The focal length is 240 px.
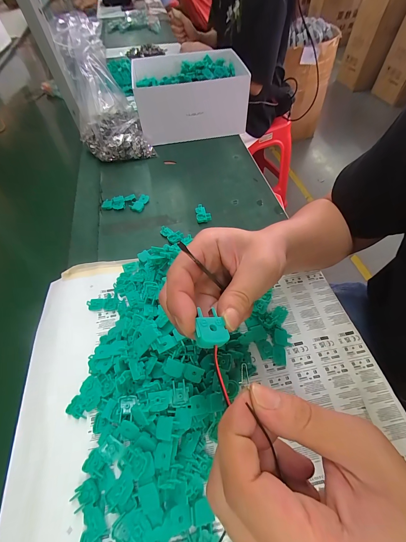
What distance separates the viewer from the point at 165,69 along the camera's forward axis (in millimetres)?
631

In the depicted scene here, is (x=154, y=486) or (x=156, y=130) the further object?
(x=156, y=130)

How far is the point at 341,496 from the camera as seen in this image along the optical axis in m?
0.105

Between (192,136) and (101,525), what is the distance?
2.222 ft

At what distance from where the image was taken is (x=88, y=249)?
1.349 ft

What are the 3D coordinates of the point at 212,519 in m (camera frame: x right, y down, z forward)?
(0.008, 0.227, 0.216)

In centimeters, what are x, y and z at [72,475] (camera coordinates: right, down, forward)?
(-13.3, 20.9, 24.2)

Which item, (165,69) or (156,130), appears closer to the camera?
(156,130)

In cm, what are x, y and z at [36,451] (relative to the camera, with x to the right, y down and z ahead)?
(-18.5, 20.1, 26.4)

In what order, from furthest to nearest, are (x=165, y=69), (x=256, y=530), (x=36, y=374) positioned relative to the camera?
(x=165, y=69) > (x=36, y=374) > (x=256, y=530)

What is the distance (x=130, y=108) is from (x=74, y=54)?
227mm

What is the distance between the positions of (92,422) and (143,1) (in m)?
2.300

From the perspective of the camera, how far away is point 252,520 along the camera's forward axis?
9.6 cm

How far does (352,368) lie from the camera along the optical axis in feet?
0.948

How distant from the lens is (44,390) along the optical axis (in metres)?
0.297

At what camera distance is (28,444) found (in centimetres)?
26.9

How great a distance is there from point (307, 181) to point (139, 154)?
138.0cm

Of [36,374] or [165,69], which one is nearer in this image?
[36,374]

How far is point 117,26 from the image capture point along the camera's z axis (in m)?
1.169

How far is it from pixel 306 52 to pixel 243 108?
52.14 inches

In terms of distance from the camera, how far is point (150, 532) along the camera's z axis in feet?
0.686

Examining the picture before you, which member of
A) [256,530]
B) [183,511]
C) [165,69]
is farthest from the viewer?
[165,69]

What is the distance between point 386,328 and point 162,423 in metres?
0.325
